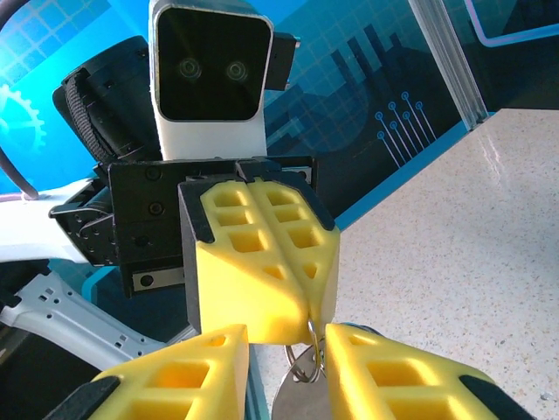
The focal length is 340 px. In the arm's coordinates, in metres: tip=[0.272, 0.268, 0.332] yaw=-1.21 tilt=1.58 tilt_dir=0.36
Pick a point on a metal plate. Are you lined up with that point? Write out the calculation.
Metal plate: pixel (298, 402)
Going straight down, the gripper lands at: (285, 340)
Error right in the picture ≈ -0.010 m, after correcting for the viewing angle (in raw pixels, the point is right of the landing spot)
Error up in the picture ≈ -0.002 m
Picture right, in the arm's axes = (cos(yaw), sin(yaw)) = (cos(-1.21), sin(-1.21)) = (0.353, -0.936)
Picture up, in the arm's axes = (-sin(yaw), cos(yaw)) = (0.936, 0.353)
Move = error right * picture right + error up * picture up = -0.010 * (0.353, -0.936) + (-0.002) * (0.936, 0.353) = (-0.005, 0.009) m
Goal = tip + move = (0.272, 0.268) + (-0.005, 0.009) = (0.267, 0.277) m
Length of the move = sqrt((-0.005)^2 + 0.009^2) = 0.010 m
Lined up (within 0.02 m)? 0.010 < 0.02, so yes
